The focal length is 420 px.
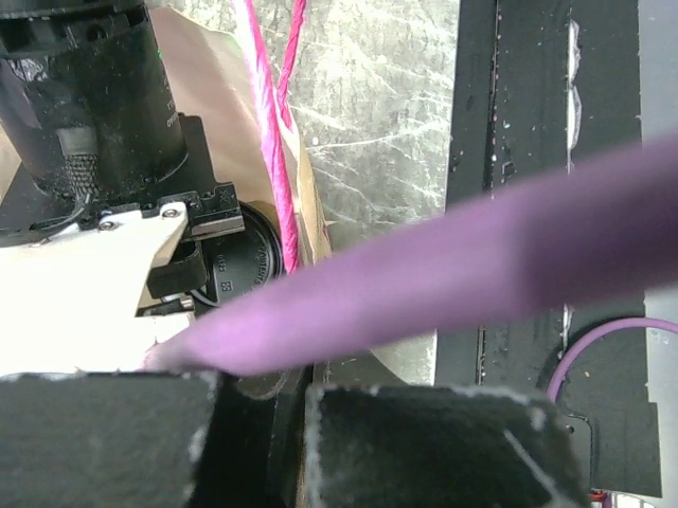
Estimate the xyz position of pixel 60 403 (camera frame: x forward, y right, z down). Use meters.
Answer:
(0.033, -0.022, 0.012)

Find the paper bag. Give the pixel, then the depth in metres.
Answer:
(213,74), 0.201 metres

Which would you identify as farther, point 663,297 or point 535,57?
point 535,57

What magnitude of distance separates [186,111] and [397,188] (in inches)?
8.77

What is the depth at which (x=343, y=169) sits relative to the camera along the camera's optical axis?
412 mm

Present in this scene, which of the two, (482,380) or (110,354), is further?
(482,380)

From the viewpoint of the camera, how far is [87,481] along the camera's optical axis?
0.029 m

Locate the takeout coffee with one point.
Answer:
(250,259)

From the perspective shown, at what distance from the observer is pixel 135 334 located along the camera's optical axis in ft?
0.319

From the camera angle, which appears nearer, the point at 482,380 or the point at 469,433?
the point at 469,433

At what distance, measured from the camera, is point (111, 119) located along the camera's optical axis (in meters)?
0.130

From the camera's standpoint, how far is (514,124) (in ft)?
1.224

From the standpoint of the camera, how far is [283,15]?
465mm

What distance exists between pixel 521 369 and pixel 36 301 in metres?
0.336

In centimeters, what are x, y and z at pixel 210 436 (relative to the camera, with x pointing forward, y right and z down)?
(3.6, -1.1, 1.6)

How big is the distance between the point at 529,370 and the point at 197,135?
0.999 ft

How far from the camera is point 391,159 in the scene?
401 mm

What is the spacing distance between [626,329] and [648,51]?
0.780 ft

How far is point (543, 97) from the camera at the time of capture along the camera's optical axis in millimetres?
368
